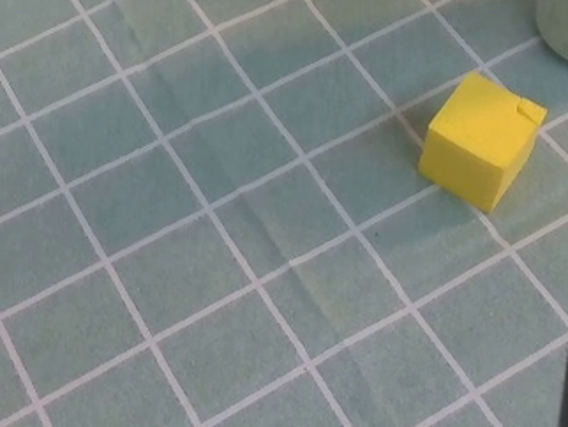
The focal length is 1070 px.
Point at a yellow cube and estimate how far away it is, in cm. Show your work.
Location: (478, 143)
Edges: (450, 189), (507, 92)
Size in the image = √((507 − 450)² + (189 − 92)²) = 113 px
Actual size ≈ 4.8 cm
Depth = focal length × actual size / size in the image = 1070 × 4.8 / 113 = 45.5 cm
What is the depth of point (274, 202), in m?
0.455
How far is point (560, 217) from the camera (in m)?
0.449
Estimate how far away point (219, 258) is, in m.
0.442
